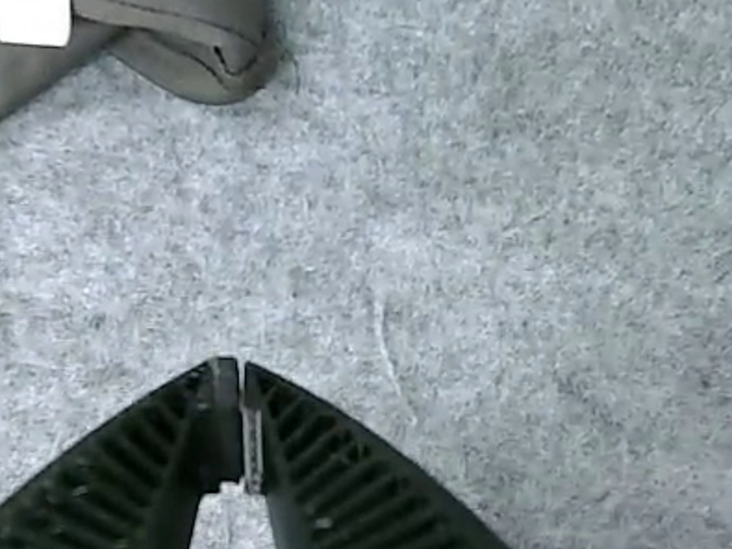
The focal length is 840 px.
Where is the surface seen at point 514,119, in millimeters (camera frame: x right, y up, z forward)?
(35, 37, 204)

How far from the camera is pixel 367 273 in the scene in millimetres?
206

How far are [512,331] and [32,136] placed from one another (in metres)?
0.124

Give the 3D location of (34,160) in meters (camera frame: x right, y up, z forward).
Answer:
(-0.077, 0.026, 0.188)

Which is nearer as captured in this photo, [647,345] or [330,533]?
[330,533]

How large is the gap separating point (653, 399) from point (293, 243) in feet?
0.329

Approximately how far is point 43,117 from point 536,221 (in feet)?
0.389

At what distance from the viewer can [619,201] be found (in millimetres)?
209

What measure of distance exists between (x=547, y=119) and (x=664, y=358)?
0.223ft

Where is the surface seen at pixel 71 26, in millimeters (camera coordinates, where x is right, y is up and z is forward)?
(-59, 50, 163)

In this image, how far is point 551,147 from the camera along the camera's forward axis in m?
0.206

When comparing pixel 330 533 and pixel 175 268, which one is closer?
pixel 330 533

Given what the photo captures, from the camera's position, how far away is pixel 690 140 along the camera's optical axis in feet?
0.683

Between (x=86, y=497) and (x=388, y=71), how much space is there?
0.129 meters

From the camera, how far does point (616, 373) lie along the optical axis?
0.222 m

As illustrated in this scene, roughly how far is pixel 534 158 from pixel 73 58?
0.109 m

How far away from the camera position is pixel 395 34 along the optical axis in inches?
7.63

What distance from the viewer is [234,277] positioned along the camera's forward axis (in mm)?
201

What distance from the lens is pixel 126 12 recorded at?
0.154 m

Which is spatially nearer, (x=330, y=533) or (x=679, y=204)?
(x=330, y=533)

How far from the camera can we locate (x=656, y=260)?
0.702ft
